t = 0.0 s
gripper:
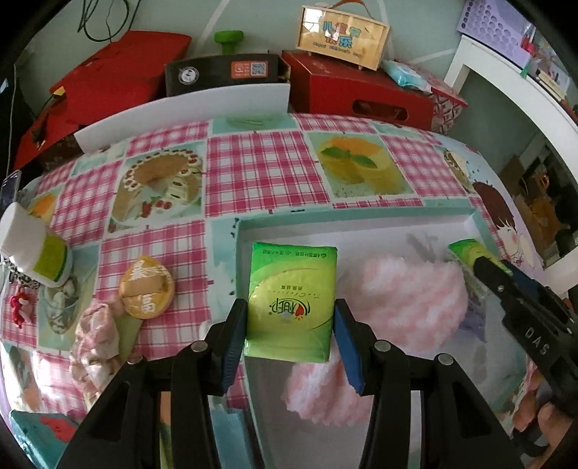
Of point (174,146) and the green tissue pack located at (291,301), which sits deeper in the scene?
point (174,146)
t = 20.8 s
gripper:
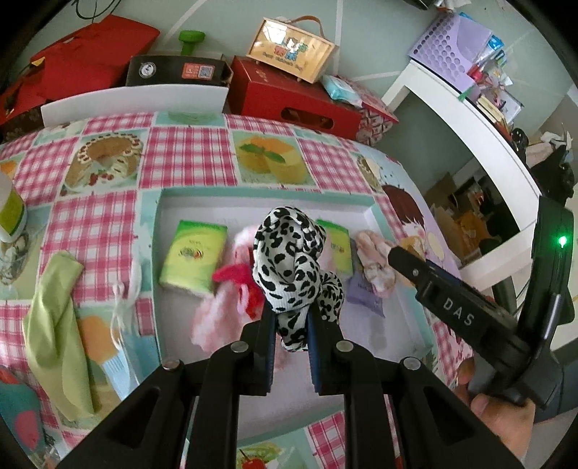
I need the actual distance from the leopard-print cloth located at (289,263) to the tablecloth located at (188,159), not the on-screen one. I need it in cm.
22.7 centimeters
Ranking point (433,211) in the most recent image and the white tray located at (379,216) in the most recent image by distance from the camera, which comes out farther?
point (433,211) in the most recent image
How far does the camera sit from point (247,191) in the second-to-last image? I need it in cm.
21.1 centimeters
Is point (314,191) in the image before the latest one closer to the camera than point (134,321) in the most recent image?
nope
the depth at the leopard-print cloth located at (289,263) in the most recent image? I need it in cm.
10.6 centimeters
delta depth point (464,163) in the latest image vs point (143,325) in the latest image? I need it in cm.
105.6 centimeters
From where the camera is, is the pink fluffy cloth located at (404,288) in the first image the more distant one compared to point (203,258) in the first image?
nope
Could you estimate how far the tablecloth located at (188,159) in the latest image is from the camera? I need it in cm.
24.8 centimeters
